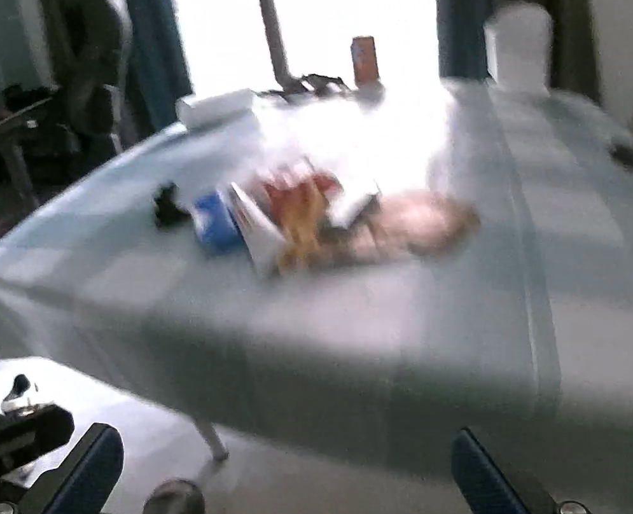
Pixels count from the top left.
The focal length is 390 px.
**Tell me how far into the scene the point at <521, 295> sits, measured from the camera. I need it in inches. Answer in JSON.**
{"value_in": 7.2}

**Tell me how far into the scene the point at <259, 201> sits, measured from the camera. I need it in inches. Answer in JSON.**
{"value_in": 11.4}

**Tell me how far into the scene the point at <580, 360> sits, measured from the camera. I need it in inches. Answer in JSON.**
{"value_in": 5.6}

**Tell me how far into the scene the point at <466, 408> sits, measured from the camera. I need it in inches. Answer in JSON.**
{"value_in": 5.8}

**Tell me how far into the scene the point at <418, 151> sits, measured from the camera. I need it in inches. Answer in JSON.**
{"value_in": 14.8}

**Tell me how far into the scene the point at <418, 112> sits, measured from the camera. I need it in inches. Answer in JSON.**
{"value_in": 20.6}

